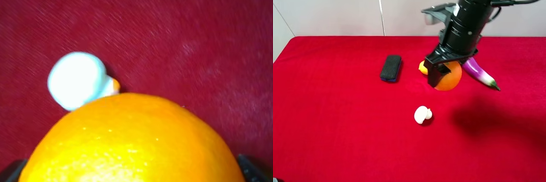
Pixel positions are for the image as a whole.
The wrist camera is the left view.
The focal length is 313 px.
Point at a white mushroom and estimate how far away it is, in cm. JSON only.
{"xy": [77, 80], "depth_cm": 22.7}
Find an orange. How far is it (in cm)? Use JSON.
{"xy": [132, 162], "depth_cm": 7.6}
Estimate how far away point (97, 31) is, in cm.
24.8
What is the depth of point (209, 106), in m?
0.252
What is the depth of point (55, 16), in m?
0.250
